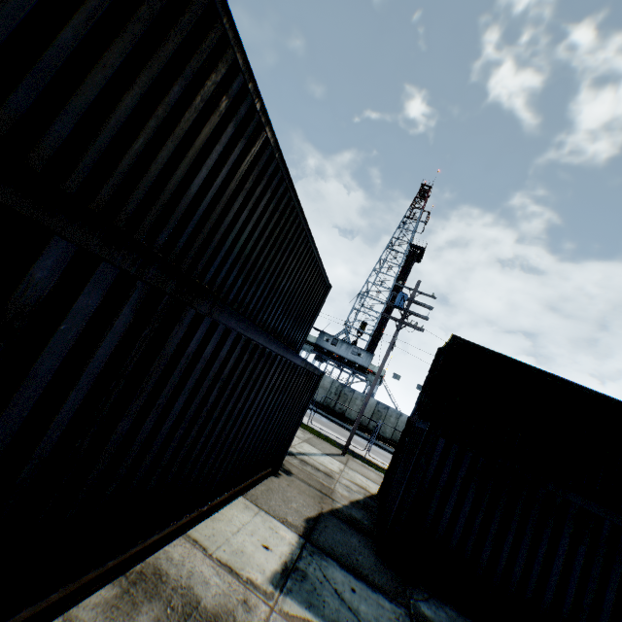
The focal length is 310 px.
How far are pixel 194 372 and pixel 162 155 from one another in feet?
8.08

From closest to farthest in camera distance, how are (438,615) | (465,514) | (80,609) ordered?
1. (80,609)
2. (438,615)
3. (465,514)

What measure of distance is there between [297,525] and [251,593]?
8.03ft

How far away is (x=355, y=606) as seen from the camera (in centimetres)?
466

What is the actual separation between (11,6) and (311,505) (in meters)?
8.87

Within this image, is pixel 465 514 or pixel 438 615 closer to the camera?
pixel 438 615

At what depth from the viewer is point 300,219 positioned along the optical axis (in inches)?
285

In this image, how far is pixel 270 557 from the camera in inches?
190

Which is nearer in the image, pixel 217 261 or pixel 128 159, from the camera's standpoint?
pixel 128 159

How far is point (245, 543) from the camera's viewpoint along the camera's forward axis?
191 inches

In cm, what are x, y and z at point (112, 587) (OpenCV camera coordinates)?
(-200, 279, 314)

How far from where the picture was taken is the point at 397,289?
43.2m

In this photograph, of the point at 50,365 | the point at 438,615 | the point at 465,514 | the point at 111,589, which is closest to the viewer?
the point at 50,365

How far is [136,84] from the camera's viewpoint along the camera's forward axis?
2.99 meters

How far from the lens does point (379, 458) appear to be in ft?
65.2

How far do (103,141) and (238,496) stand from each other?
20.4 feet

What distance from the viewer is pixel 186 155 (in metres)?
3.80

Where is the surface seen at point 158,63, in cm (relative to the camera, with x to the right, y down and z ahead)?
(-152, -247, 310)

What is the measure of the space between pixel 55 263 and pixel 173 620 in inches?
144

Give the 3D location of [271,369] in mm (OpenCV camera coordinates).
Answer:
(-653, 976, 5160)

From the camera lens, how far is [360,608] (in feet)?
15.3

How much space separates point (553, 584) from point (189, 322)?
8.43 meters

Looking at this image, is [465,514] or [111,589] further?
[465,514]
